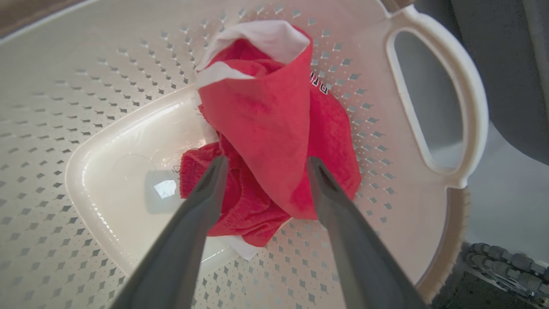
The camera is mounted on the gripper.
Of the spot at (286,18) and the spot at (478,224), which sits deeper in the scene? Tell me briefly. The spot at (478,224) is deeper.
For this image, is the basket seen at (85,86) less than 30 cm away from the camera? yes
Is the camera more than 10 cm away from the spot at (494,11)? yes
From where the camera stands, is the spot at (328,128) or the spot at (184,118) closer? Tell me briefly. The spot at (328,128) is the nearer one.
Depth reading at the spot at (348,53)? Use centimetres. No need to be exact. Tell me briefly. It's 14 cm away.
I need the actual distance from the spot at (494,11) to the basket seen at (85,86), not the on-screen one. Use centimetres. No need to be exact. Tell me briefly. I'd say 40 cm.
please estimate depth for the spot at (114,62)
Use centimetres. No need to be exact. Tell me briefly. 14 cm or so.
